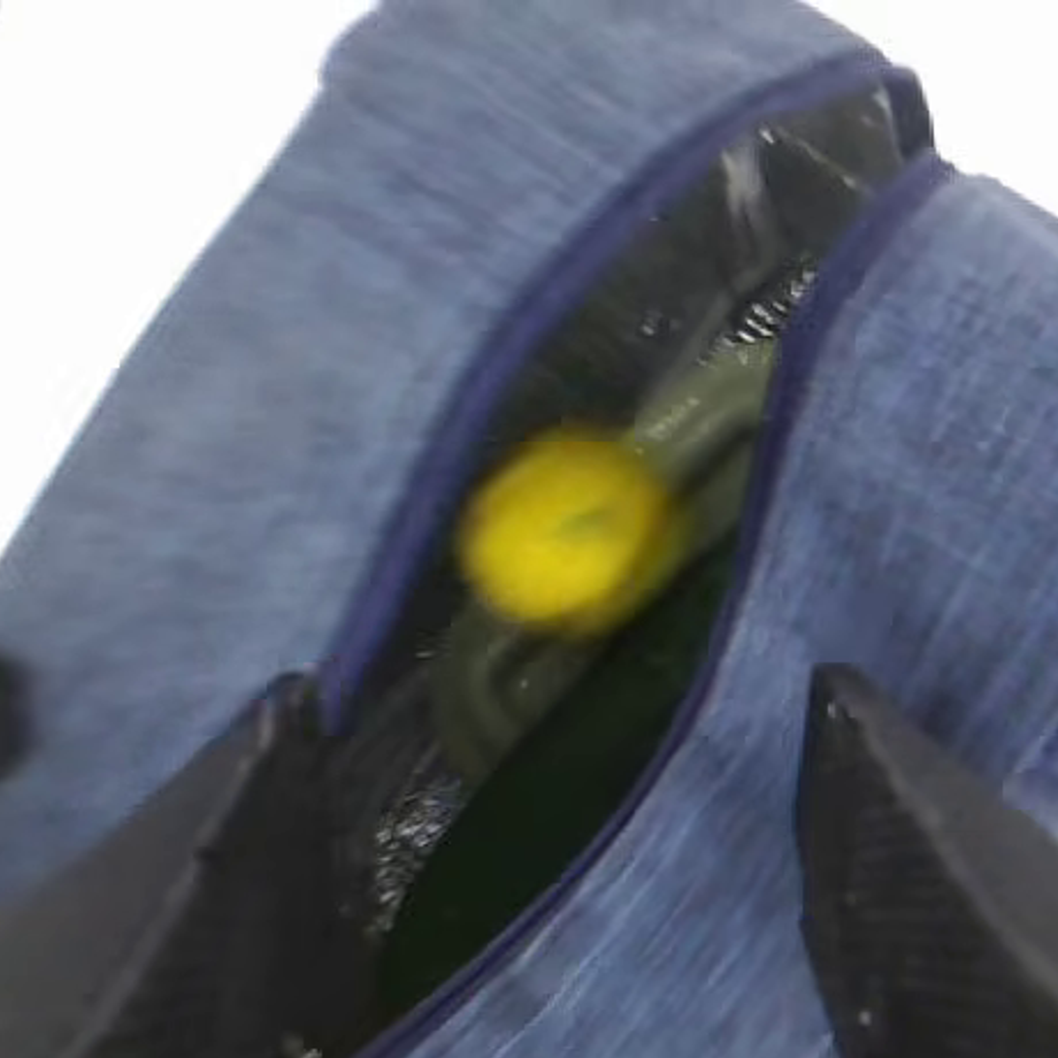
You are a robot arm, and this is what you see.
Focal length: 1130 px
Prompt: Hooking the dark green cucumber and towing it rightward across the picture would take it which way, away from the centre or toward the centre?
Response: Away from the centre.

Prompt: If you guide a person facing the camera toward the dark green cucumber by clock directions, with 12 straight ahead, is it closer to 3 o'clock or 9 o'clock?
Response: 9 o'clock.

